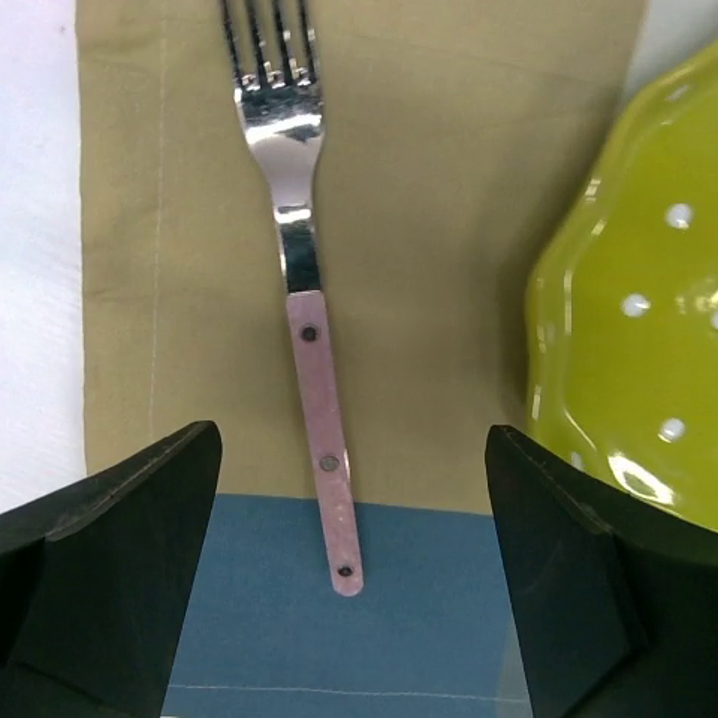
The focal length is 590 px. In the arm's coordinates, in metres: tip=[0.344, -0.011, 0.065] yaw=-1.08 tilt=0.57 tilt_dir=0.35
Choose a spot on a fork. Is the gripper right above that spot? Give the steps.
Fork: at (278, 97)
Going straight down, the gripper lands at: (345, 378)
Gap right in the picture ≈ -0.017 m
Gap up in the picture ≈ 0.083 m
Picture right, in the arm's axes = (cos(yaw), sin(yaw)) = (cos(-1.08), sin(-1.08)) = (0.471, -0.882)
Picture up, in the arm's axes = (-sin(yaw), cos(yaw)) = (0.882, 0.471)
Move = gap right · picture right + gap up · picture up = -0.017 · (0.471, -0.882) + 0.083 · (0.882, 0.471) = (0.065, 0.054) m
Target = tip + move = (0.344, -0.011) + (0.065, 0.054) = (0.409, 0.043) m
Distance to move = √(0.065² + 0.054²) = 0.085 m
Lined up (within 0.02 m)? 0.085 ≥ 0.02, so no
